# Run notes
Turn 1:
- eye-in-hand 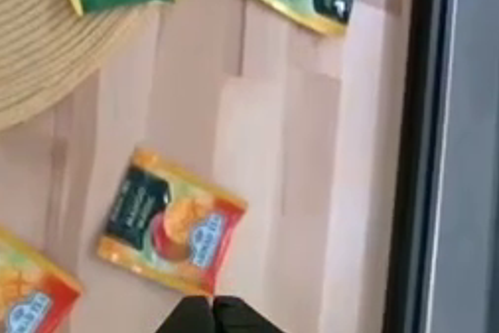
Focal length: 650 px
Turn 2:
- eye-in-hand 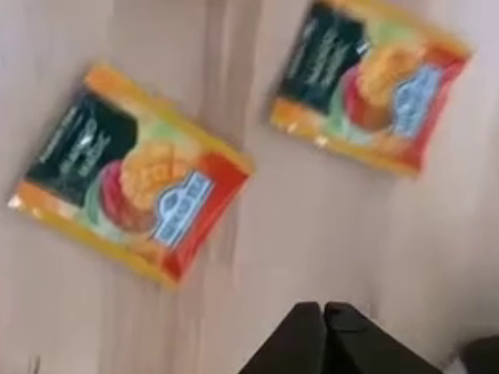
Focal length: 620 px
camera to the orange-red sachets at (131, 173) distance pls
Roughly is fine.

0.25 m

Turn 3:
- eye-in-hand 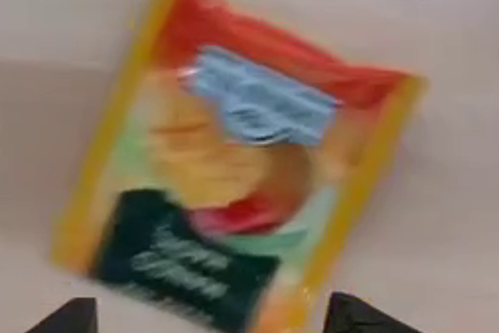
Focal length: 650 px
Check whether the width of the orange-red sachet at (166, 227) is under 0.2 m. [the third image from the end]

yes

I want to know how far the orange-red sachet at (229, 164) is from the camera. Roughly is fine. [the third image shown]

0.15 m

